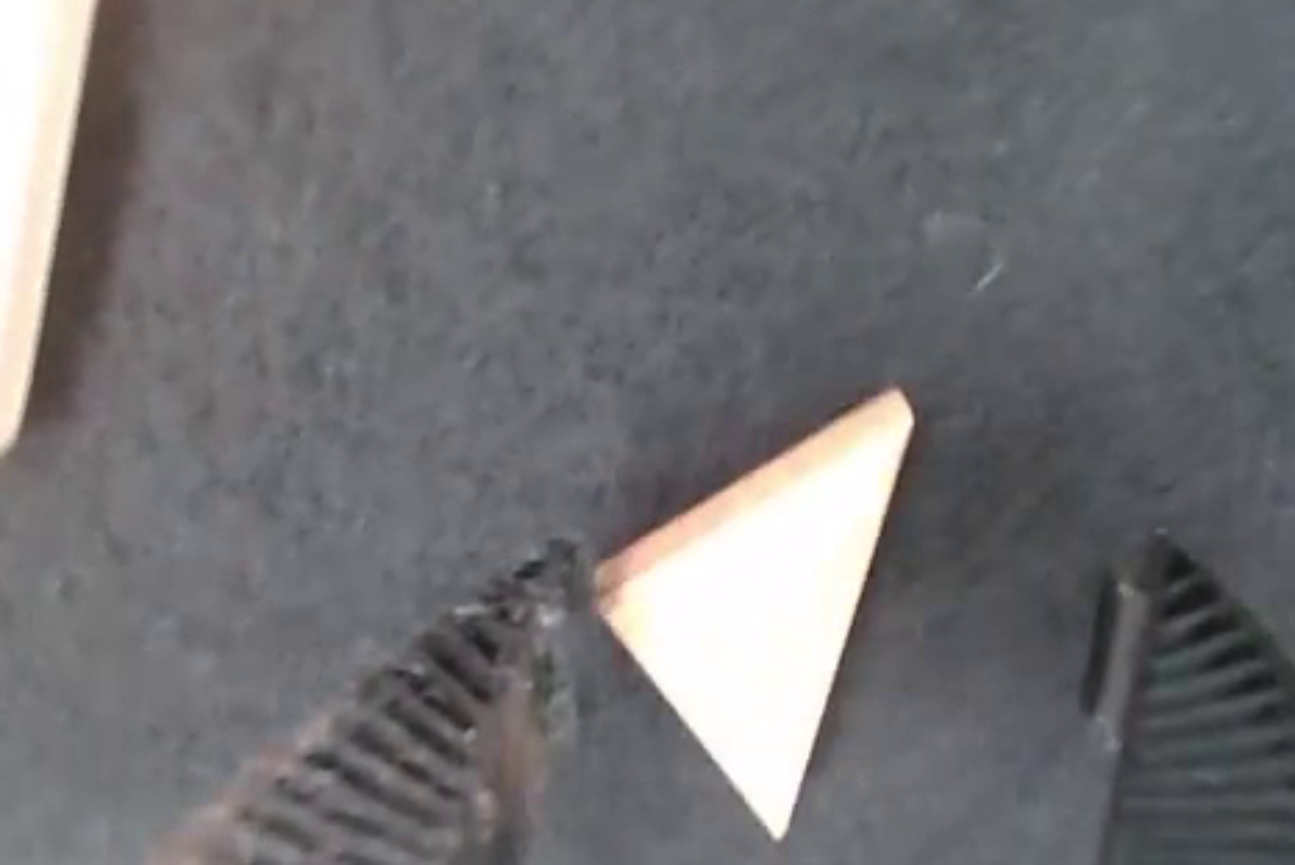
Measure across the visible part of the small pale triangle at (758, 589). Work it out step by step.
True size ≈ 2.3 cm
Edge pixels: (625, 547), (853, 620)
Size in the image = sqrt((853 - 625)^2 + (620 - 547)^2) = 239 px
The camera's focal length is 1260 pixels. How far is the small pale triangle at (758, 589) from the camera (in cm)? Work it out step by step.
Depth = focal length * true size / size in the image = 1260 * 2.3 / 239 = 12.1 cm
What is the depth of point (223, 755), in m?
0.14
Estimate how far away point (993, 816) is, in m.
0.14
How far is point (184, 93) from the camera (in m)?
0.11
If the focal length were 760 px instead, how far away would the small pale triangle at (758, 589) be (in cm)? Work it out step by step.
Depth = focal length * true size / size in the image = 760 * 2.3 / 239 = 7.3 cm
